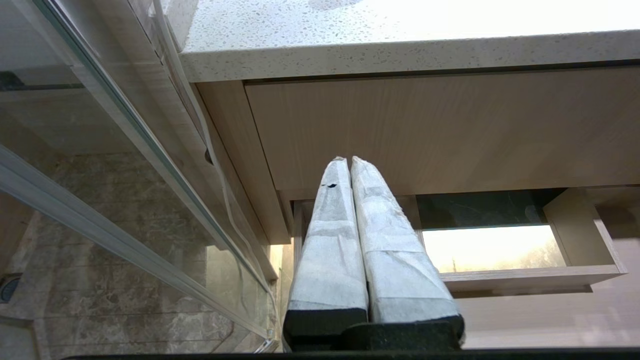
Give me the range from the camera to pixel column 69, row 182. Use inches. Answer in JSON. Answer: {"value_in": 9.2}
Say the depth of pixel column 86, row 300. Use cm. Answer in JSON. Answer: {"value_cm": 96.1}
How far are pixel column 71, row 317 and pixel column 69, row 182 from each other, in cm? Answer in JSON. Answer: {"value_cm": 96.5}
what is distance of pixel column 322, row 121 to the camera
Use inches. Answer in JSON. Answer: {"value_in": 18.0}
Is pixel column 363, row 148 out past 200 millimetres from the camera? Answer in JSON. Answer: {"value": true}
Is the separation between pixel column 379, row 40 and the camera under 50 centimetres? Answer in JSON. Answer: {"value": true}
